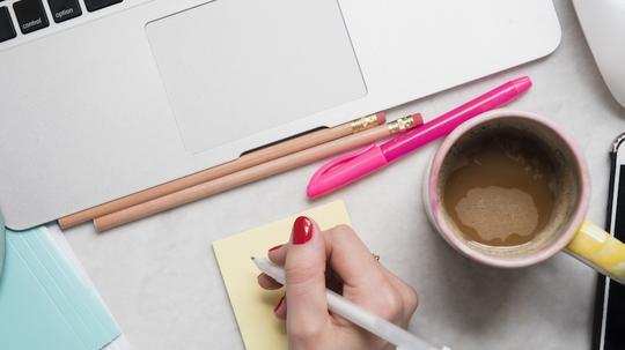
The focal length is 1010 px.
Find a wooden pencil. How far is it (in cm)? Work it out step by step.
Pixel: (227, 168)
Endpoints: (60, 223), (384, 114)
Apparent size = √((384 − 60)² + (223 − 114)²) = 342 px
Actual size ≈ 18.8 cm
Distance = focal length × actual size / apparent size = 1010 × 18.8 / 342 = 55.5 cm
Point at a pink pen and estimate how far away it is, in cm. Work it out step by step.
Pixel: (409, 141)
Endpoints: (307, 190), (529, 81)
Apparent size = √((529 − 307)² + (190 − 81)²) = 247 px
Actual size ≈ 13.5 cm
Distance = focal length × actual size / apparent size = 1010 × 13.5 / 247 = 55.2 cm
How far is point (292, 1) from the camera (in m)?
0.555
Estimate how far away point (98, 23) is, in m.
0.556
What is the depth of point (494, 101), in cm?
55.3
